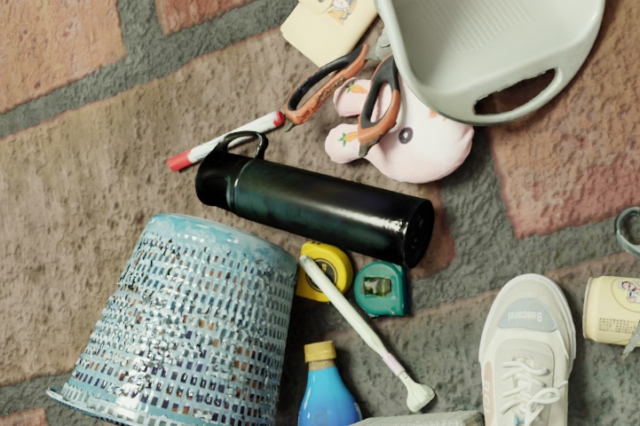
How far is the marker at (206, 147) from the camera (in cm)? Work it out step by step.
Opposite edges: (168, 166), (284, 115)
Physical size across the line of sight ≈ 13.7 cm
Size in the image = √((284 - 168)² + (166 - 115)²) = 127 px
Focal length ≈ 810 px
Depth = focal length · physical size / size in the image = 810 · 13.7 / 127 = 87.4 cm
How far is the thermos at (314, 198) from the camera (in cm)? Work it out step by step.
Opposite edges: (203, 159), (430, 242)
Physical size across the line of sight ≈ 24.0 cm
Size in the image = √((430 - 203)² + (242 - 159)²) = 242 px
Depth = focal length · physical size / size in the image = 810 · 24.0 / 242 = 80.3 cm
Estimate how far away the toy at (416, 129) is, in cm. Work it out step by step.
Opposite edges: (325, 137), (473, 137)
Physical size across the line of sight ≈ 14.3 cm
Size in the image = 473 - 325 = 148 px
Depth = focal length · physical size / size in the image = 810 · 14.3 / 148 = 78.3 cm
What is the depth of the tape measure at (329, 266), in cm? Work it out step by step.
Opposite edges: (323, 243), (323, 302)
Physical size across the line of sight ≈ 6.0 cm
Size in the image = 302 - 243 = 59 px
Depth = focal length · physical size / size in the image = 810 · 6.0 / 59 = 82.4 cm
